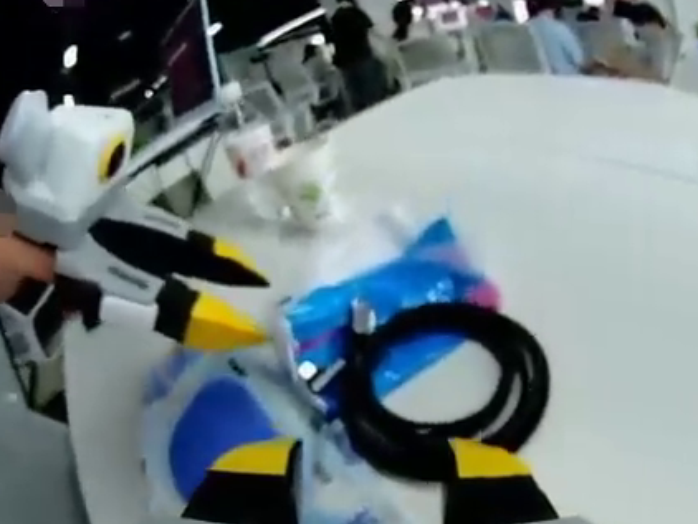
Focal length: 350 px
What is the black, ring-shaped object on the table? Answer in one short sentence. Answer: It looks like a coiled black cable or hose.
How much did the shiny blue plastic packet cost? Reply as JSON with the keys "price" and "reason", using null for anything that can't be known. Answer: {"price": null, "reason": "The photo doesn't show what the packet cost."}
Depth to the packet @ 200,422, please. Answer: Around 7.6 in
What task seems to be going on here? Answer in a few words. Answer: Handling items on a table with grippers
